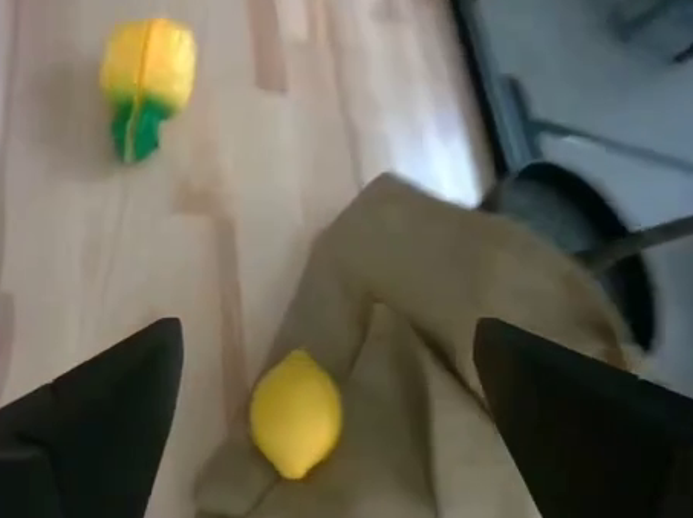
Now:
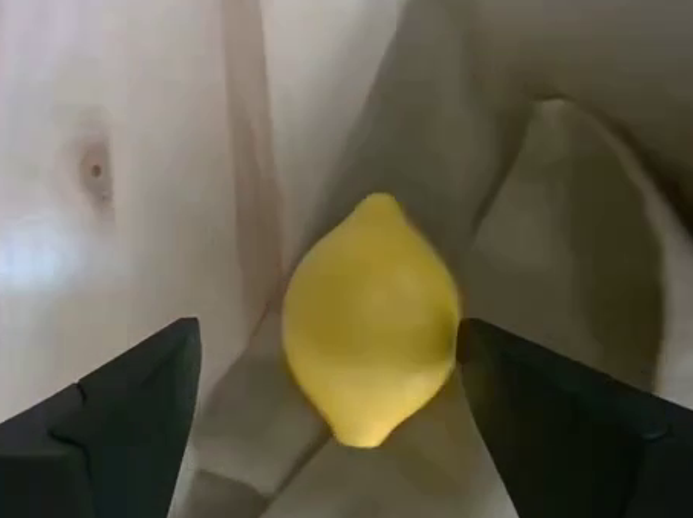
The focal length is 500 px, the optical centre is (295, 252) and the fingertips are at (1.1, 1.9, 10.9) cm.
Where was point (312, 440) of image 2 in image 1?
[268, 484]
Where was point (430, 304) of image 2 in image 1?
[327, 399]
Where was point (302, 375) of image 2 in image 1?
[261, 442]
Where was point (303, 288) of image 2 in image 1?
[263, 394]
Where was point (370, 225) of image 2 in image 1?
[297, 362]
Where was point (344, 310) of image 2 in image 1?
[285, 402]
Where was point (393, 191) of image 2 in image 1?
[307, 349]
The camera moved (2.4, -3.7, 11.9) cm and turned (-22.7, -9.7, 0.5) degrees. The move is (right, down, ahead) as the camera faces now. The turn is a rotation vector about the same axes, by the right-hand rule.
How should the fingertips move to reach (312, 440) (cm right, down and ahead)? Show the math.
Match in image 1: (268, 484)
Lens distortion: small
Corrected for the turn = (268, 484) rotated by (22.7, 9.7, -0.5) degrees = (354, 271)
Disparity in y = 271 - 440 = -169 px
Pixels from centre = 271 - 252 = 19 px
Depth = (focal length × move down - pixels from centre × move ahead) / disparity = (500 × (-3.7) - 19 × 11.9) / (-169) = (-1850 - 226.1) / (-169) = -2076.1 / (-169) = 12.3 cm
Right of the camera = (x - centre x) × depth / focal length = (312 - 295) × 12.3 / 500 = 0.4 cm
Down from the camera = (y - centre y) × depth / focal length = (440 - 252) × 12.3 / 500 = 4.6 cm
From the fingertips = (right, down, depth) - fingertips = (0.4, 4.6, 12.3) - (1.1, 1.9, 10.9) = (-0.7, 2.7, 1.4) cm
If I closed now, would that point be between the fingertips? no
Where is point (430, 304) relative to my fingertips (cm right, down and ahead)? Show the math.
Match in image 1: (327, 399)
Lens distortion: small
Corrected for the turn = (327, 399) rotated by (22.7, 9.7, -0.5) degrees = (413, 197)
Disparity in y = 197 - 304 = -107 px
Pixels from centre = 197 - 252 = -55 px
Depth = (focal length × move down - pixels from centre × move ahead) / disparity = (500 × (-3.7) - (-55) × 11.9) / (-107) = (-1850 - (-654.5)) / (-107) = -1195.5 / (-107) = 11.2 cm
Right of the camera = (x - centre x) × depth / focal length = (430 - 295) × 11.2 / 500 = 3.0 cm
Down from the camera = (y - centre y) × depth / focal length = (304 - 252) × 11.2 / 500 = 1.2 cm
From the fingertips = (right, down, depth) - fingertips = (3.0, 1.2, 11.2) - (1.1, 1.9, 10.9) = (1.9, -0.7, 0.3) cm
If I closed now, would that point be between the fingertips? maybe
